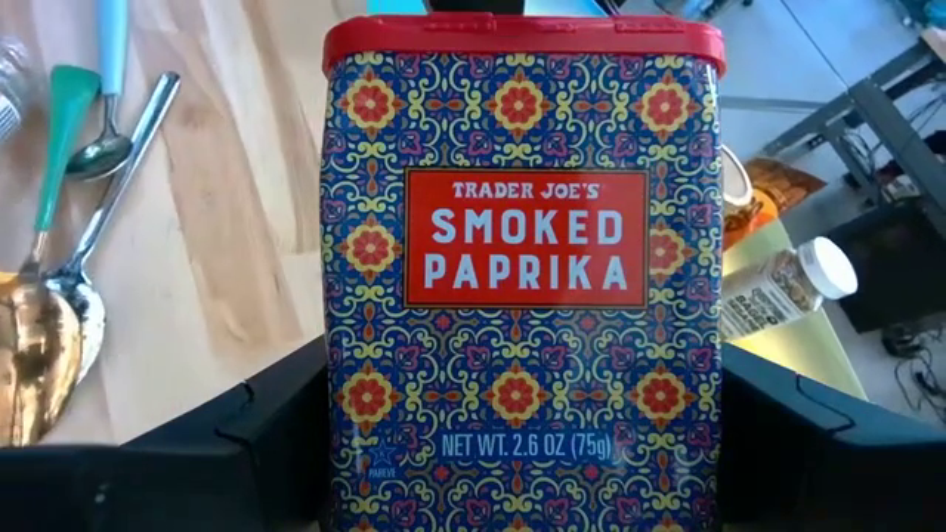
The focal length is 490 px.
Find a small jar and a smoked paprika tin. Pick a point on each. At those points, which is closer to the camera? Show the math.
Small jar: at (776, 290), depth: about 36.2 cm
Smoked paprika tin: at (523, 197), depth: about 7.3 cm
Comparison: 7.3 < 36.2
Closer: smoked paprika tin
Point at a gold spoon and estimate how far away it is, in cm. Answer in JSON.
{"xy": [40, 334], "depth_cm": 19.5}
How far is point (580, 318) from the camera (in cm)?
7.3
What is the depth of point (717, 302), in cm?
7.5
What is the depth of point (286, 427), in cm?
6.6
